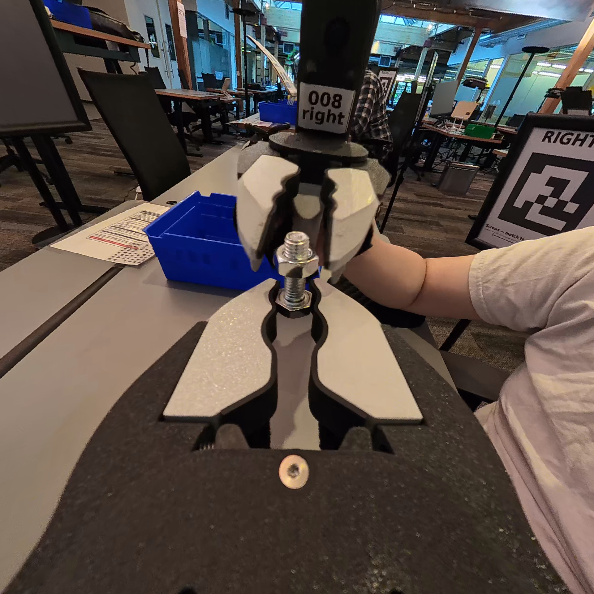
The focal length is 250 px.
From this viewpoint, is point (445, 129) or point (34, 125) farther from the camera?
point (445, 129)

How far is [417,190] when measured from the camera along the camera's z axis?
3.566 m

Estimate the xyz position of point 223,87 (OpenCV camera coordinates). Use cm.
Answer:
(-135.9, -388.8, 463.0)

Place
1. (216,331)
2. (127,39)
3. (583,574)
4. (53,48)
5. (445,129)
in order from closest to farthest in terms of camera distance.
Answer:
(216,331), (583,574), (53,48), (127,39), (445,129)

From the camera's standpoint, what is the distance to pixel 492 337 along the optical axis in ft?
4.752

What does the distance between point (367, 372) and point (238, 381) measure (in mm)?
39

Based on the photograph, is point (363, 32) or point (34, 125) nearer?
point (363, 32)

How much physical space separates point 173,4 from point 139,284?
644.5cm

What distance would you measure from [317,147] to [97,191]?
3249 millimetres

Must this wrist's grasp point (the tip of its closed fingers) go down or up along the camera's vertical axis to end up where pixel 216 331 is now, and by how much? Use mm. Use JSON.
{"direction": "down", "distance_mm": 20}

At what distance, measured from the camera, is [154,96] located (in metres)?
1.148

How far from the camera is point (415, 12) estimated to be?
16.034 feet

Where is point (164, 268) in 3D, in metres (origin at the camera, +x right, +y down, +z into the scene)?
(-0.237, -0.051, 0.446)

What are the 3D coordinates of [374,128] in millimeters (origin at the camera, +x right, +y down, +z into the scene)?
(602, -1302, 1929)

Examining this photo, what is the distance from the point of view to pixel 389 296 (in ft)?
1.270

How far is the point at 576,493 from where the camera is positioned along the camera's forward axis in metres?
0.237

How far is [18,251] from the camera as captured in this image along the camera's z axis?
5.373 ft

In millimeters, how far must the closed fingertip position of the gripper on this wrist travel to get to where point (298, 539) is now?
114

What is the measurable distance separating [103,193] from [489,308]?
3253 millimetres

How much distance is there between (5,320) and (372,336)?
52.0cm

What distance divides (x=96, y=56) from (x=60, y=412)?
2.710 m

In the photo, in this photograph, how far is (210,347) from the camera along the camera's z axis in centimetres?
8.3

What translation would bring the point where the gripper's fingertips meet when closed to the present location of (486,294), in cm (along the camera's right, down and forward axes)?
(25.1, 0.5, 18.5)

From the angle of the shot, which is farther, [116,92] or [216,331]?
[116,92]

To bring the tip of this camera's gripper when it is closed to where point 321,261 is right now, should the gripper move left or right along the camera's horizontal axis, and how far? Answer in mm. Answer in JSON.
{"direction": "right", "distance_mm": 21}

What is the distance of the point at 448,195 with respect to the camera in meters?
3.577

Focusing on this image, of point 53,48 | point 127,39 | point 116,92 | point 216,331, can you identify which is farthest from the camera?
point 127,39
